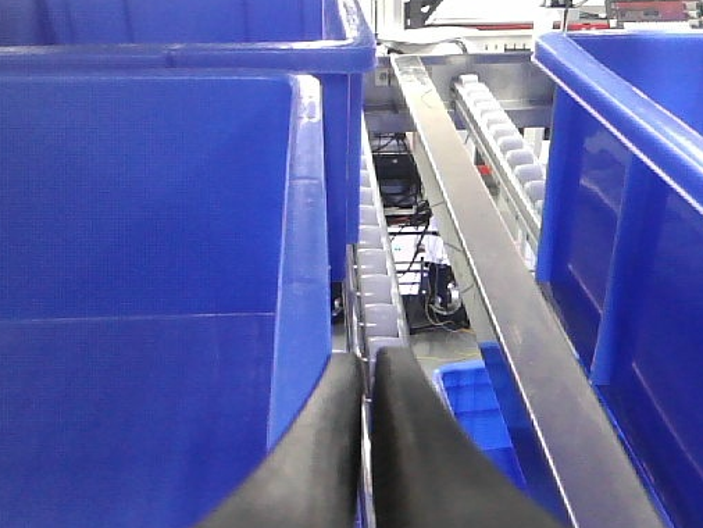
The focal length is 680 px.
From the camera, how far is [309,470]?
0.261 ft

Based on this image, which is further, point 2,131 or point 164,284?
point 164,284

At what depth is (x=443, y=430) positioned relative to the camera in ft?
0.29

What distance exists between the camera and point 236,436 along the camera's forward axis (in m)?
0.36

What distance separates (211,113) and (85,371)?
165 mm

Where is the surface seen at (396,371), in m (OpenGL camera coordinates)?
(0.007, -0.016, -0.106)

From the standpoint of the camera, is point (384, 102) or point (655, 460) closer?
point (655, 460)

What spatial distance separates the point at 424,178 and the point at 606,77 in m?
0.31

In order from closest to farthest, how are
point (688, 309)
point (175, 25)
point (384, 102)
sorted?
1. point (688, 309)
2. point (175, 25)
3. point (384, 102)

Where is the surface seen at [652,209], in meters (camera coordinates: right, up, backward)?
(0.133, 0.024, -0.299)

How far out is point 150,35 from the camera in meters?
0.79

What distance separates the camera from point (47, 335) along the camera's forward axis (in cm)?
43.0

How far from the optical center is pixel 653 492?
1.038 feet

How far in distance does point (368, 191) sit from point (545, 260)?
217 mm

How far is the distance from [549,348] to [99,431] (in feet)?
0.79

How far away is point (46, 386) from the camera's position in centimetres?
39.5

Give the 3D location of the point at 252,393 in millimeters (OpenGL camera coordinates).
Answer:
(-54, -71, -383)

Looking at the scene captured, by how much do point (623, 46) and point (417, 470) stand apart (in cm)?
38.7

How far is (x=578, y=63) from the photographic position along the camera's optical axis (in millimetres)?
347

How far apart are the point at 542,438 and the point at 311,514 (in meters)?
0.26

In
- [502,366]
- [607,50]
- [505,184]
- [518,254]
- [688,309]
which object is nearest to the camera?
[688,309]

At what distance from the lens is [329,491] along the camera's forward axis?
0.247ft
